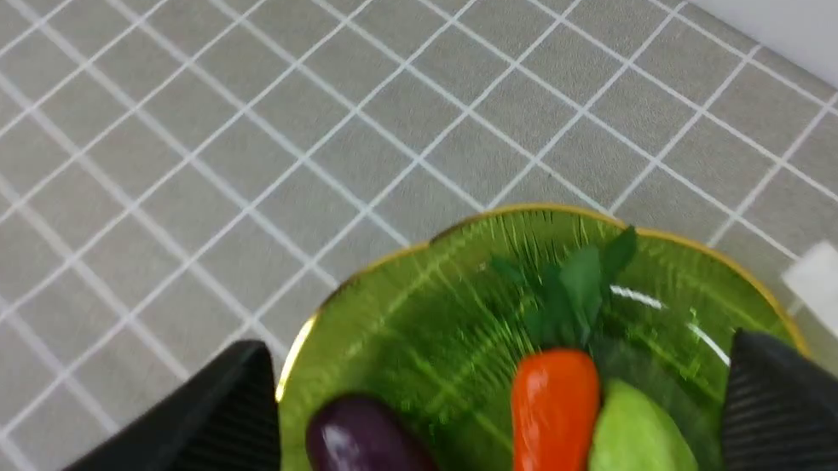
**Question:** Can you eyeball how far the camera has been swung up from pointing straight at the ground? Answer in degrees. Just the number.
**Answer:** 24

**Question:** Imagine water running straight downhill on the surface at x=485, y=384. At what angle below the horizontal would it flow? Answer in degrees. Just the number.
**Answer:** 1

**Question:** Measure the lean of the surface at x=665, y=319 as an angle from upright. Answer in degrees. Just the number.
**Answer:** 57

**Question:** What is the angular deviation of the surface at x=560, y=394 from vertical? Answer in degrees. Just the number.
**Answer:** 82

